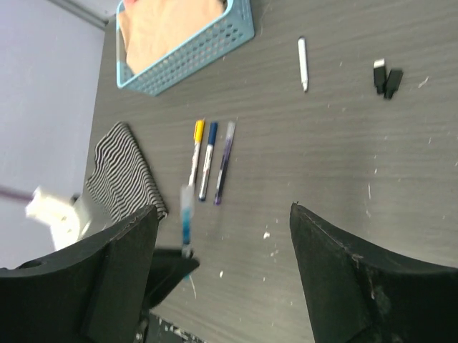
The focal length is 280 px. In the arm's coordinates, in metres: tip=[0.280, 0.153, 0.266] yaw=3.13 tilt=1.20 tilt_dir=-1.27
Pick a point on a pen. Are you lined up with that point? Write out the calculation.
Pen: pixel (213, 126)
Where the gripper would land, going straight down: (348, 224)
Error right in the picture ≈ -0.205 m
Error up in the picture ≈ 0.174 m
Picture right, in the arm's axes = (cos(yaw), sin(yaw)) = (cos(3.13), sin(3.13)) = (-1.000, 0.012)
Picture up, in the arm's axes = (-sin(yaw), cos(yaw)) = (-0.012, -1.000)
Move = error right × picture right + error up × picture up = -0.205 × (-1.000, 0.012) + 0.174 × (-0.012, -1.000) = (0.203, -0.176) m
Goal = tip + move = (0.280, 0.153) + (0.203, -0.176) = (0.483, -0.023) m
Distance to move = √(0.203² + (-0.176)²) = 0.269 m
Lined up (within 0.02 m)? 0.269 ≥ 0.02, so no
